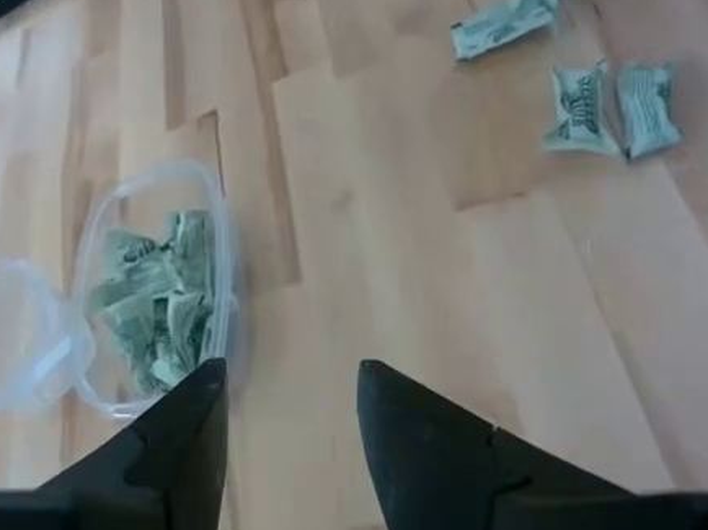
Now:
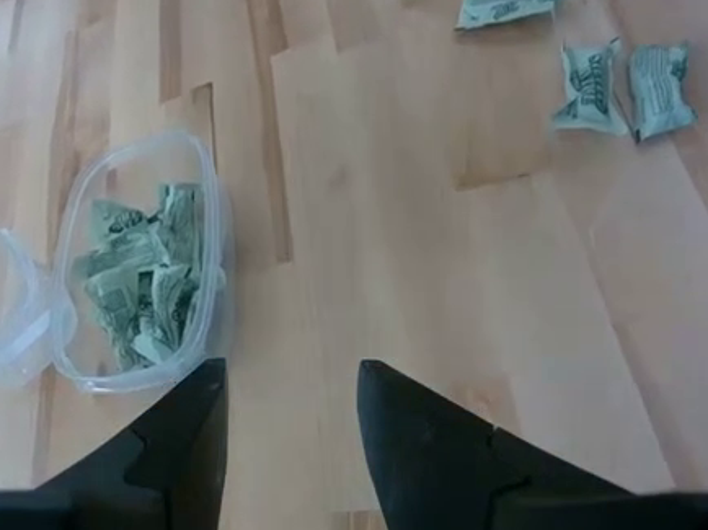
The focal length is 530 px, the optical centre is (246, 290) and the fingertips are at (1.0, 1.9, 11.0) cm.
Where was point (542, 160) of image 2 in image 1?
[538, 179]
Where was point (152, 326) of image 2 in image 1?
[169, 352]
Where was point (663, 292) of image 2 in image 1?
[658, 304]
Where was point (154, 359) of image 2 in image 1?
[171, 383]
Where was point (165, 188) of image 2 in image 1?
[176, 216]
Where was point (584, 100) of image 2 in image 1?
[575, 121]
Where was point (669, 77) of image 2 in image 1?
[655, 97]
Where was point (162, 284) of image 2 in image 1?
[177, 311]
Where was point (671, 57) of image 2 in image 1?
[656, 78]
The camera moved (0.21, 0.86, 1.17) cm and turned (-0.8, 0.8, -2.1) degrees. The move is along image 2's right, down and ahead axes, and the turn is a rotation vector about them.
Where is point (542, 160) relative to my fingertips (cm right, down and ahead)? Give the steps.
In image 1: (538, 179)
Lens distortion: small
Without the rotation = (538, 179) rotated by (0.8, -0.8, 2.1) degrees = (533, 183)
Parallax in y = 183 - 160 = 23 px
Pixels from centre = 183 - 290 = -107 px
Depth = (focal length * move down - pixels from centre * move ahead) / parallax = (530 * 0.86 - (-107) * 1.17) / 23 = (455.8 - (-125.19)) / 23 = 580.99 / 23 = 25.3 cm
Right of the camera ~ 14.3 cm
Down from the camera ~ -6.3 cm
Offset = (right, down, depth) - fingertips = (14.3, -6.3, 25.3) - (1.0, 1.9, 11.0) = (13.3, -8.2, 14.3) cm
Would closing now pinch that exact spot? no
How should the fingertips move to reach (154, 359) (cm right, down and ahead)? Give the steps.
In image 1: (171, 383)
Lens distortion: small
Without the rotation = (171, 383) rotated by (0.8, -0.8, 2.1) degrees = (160, 373)
Parallax in y = 373 - 359 = 14 px
Pixels from centre = 373 - 290 = 83 px
Depth = (focal length * move down - pixels from centre * move ahead) / parallax = (530 * 0.86 - 83 * 1.17) / 14 = (455.8 - 97.11) / 14 = 358.69 / 14 = 25.6 cm
Right of the camera = (x - centre x) * depth / focal length = (154 - 246) * 25.6 / 530 = -4.4 cm
Down from the camera = (y - centre y) * depth / focal length = (359 - 290) * 25.6 / 530 = 3.3 cm
Offset = (right, down, depth) - fingertips = (-4.4, 3.3, 25.6) - (1.0, 1.9, 11.0) = (-5.4, 1.4, 14.6) cm
Would closing now pinch that exact spot? no
